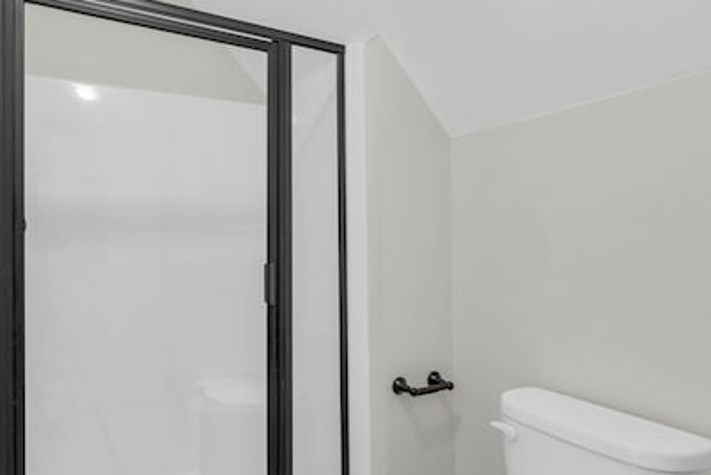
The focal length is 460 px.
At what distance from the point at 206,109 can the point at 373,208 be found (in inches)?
27.9

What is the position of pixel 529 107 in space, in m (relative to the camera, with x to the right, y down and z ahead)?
(0.50, -0.39, 1.50)

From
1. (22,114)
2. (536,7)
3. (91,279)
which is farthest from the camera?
(91,279)

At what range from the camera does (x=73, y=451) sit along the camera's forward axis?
1485 millimetres

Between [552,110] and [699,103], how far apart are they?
342mm

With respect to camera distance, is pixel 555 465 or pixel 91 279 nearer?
pixel 555 465

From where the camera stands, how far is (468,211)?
1.70 meters

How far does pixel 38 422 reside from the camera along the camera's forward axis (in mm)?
1333

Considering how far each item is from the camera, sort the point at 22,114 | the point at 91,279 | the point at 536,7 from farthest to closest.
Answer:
the point at 91,279, the point at 536,7, the point at 22,114

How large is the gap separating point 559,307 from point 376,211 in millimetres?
611

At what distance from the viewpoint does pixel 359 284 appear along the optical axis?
1.62 m

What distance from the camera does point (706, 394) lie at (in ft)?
3.90

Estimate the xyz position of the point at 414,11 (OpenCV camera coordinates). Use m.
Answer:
(0.16, -0.68, 1.46)

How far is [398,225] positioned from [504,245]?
1.12 ft

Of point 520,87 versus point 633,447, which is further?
point 520,87

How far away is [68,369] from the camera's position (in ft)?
4.78

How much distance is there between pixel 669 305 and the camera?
4.09ft

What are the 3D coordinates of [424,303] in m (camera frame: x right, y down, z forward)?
(0.23, 0.24, 1.69)

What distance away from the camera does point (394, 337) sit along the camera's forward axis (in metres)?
1.60

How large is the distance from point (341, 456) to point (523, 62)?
1396mm

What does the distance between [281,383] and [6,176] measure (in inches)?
39.9

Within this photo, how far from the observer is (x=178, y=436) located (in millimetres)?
1695

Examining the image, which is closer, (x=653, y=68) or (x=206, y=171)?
(x=653, y=68)
